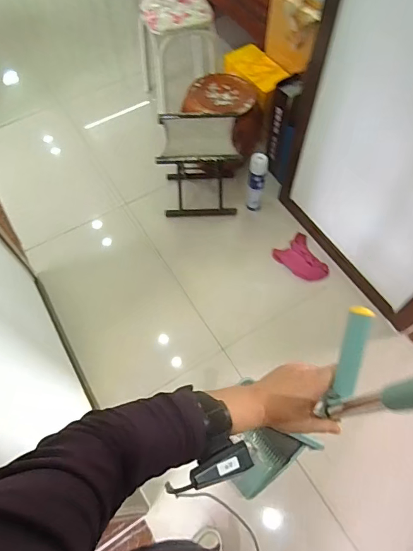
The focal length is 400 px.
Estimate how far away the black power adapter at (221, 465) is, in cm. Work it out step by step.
Opposite edges: (190, 483), (249, 452)
Actual size ≈ 7.4 cm
Size in the image = √((249 - 190)² + (483 - 452)²) = 67 px
Distance from the camera = focal length · actual size / size in the image = 400 · 7.4 / 67 = 44.2 cm
